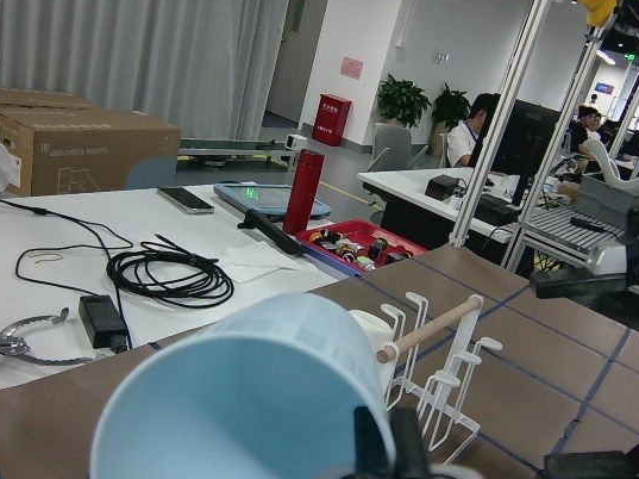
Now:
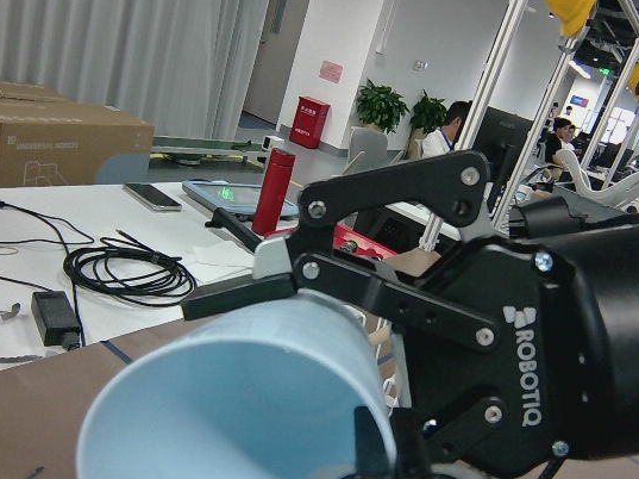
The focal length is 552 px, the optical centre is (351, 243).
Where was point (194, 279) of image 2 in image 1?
[230, 280]
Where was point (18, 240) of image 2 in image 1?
[62, 246]
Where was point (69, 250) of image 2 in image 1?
[111, 255]
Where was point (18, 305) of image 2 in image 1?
[66, 309]
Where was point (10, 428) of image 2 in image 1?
[70, 428]
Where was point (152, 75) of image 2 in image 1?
[177, 79]
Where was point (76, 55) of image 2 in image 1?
[103, 62]
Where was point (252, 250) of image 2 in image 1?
[285, 250]
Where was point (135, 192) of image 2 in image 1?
[169, 196]
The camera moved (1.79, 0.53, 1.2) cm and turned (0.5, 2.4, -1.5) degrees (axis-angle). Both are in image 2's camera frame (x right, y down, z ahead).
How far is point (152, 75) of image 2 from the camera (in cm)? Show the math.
Same point in image 1: (177, 79)
Lens distortion: small
Corrected for the turn = (177, 79) rotated by (-0.5, -2.4, 1.5) degrees = (156, 77)
Parallax in x = 156 − 152 = 4 px, too small to triangulate
Depth by eye ≈ 397.9 cm
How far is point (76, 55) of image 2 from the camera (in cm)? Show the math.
Same point in image 1: (103, 62)
Lens distortion: small
Corrected for the turn = (103, 62) rotated by (-0.5, -2.4, 1.5) degrees = (80, 57)
Parallax in x = 80 − 76 = 4 px, too small to triangulate
Depth by eye ≈ 347.7 cm
